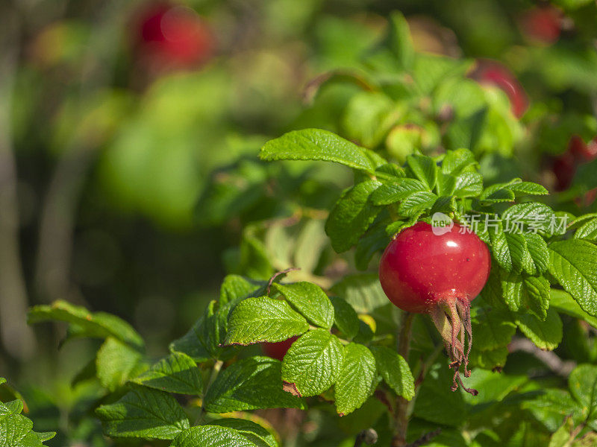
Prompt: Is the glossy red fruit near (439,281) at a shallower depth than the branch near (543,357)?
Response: Yes.

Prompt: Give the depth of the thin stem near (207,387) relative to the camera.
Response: Approximately 0.214 meters.

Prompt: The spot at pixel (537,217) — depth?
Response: Approximately 0.202 meters.

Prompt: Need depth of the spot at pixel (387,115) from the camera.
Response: Approximately 0.269 meters.

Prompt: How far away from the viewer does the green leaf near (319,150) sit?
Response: Approximately 0.207 meters.

